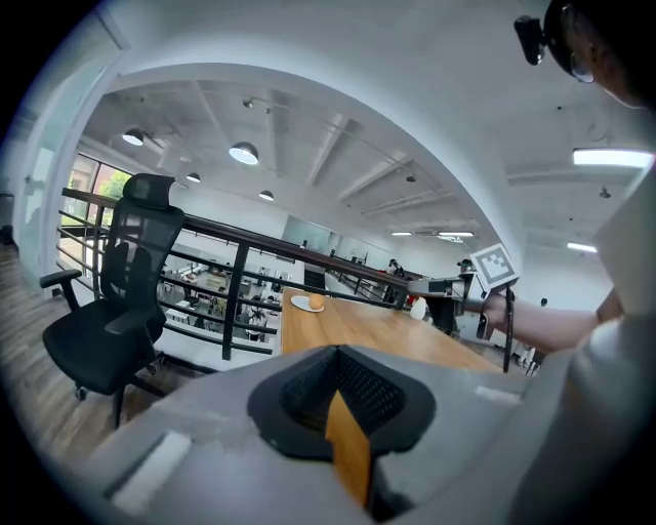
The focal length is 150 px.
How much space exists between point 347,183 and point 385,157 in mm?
1981

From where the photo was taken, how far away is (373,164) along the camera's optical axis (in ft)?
11.677

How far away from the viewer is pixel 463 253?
4107mm

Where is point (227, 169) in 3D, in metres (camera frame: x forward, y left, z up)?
(4.685, 4.019, 3.787)

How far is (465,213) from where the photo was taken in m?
3.342

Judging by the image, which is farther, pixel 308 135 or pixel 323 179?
pixel 323 179

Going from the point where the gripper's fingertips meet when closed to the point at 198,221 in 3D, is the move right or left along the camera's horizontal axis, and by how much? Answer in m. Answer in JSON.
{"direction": "left", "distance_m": 0.765}

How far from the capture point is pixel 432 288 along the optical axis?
24.0 cm

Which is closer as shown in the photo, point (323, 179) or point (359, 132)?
point (359, 132)

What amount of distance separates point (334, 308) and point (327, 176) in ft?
17.753

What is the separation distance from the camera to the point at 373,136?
256.1cm

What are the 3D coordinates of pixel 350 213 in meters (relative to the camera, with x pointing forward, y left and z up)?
(6.571, -0.809, 2.396)

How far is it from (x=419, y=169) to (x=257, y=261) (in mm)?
5996

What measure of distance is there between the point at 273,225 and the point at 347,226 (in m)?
3.170

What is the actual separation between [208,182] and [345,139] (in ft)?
17.443

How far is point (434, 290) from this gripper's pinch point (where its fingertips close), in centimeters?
21.2

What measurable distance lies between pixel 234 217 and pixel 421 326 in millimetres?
6624

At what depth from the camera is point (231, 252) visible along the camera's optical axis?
5.378 m

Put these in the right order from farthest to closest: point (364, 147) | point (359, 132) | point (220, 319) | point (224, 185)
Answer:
point (224, 185), point (364, 147), point (359, 132), point (220, 319)

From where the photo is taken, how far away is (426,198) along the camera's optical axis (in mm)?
3575

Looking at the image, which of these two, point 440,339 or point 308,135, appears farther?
point 308,135

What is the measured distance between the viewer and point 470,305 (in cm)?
19.2

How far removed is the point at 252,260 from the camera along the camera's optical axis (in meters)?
5.668

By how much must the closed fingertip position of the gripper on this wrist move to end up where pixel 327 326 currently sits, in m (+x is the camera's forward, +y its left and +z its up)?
(0.443, 0.024, -0.164)

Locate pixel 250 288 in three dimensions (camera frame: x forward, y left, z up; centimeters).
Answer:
(586.5, 331.1, -84.4)

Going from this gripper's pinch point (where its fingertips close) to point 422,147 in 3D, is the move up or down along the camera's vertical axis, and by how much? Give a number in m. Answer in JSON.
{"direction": "up", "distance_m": 1.058}

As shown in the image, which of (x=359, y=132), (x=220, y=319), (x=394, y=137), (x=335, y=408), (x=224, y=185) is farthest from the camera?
(x=224, y=185)
